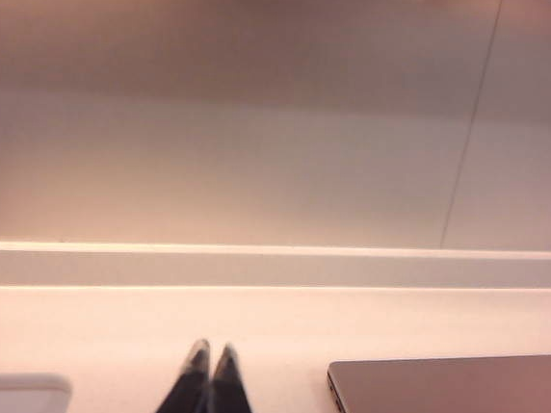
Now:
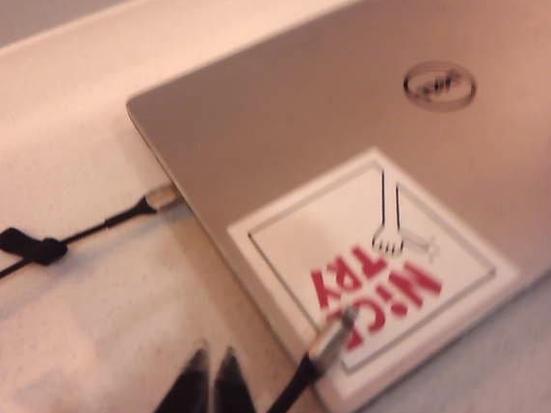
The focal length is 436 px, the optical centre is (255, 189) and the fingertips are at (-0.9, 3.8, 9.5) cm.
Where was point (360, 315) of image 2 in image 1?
out of view
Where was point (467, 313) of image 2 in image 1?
out of view
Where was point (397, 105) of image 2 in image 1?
out of view
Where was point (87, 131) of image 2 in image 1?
[290, 371]
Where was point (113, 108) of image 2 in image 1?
[310, 361]
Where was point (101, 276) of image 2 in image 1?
out of view
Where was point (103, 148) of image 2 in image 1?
[300, 389]
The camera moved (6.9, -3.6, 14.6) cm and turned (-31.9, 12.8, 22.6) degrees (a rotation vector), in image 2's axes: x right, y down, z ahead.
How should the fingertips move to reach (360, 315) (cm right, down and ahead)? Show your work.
Match in image 1: out of view, so can't triangulate
Depth by eye ≈ 17.6 cm
Right of the camera = (x − centre x) × depth ÷ focal length = (360 − 255) × 17.6 ÷ 436 = 4.2 cm
Down from the camera = (y − centre y) × depth ÷ focal length = (315 − 189) × 17.6 ÷ 436 = 5.1 cm
Offset = (right, down, depth) − fingertips = (4.2, 5.1, 17.6) − (-0.9, 3.8, 9.5) = (5.1, 1.3, 8.1) cm
Is that point where the fingertips would close? no
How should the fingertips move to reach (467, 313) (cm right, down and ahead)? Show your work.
Match in image 1: out of view, so can't triangulate
Depth by eye ≈ 17.2 cm
Right of the camera = (x − centre x) × depth ÷ focal length = (467 − 255) × 17.2 ÷ 436 = 8.4 cm
Down from the camera = (y − centre y) × depth ÷ focal length = (313 − 189) × 17.2 ÷ 436 = 4.9 cm
Offset = (right, down, depth) − fingertips = (8.4, 4.9, 17.2) − (-0.9, 3.8, 9.5) = (9.3, 1.1, 7.7) cm
Is that point where the fingertips would close? no
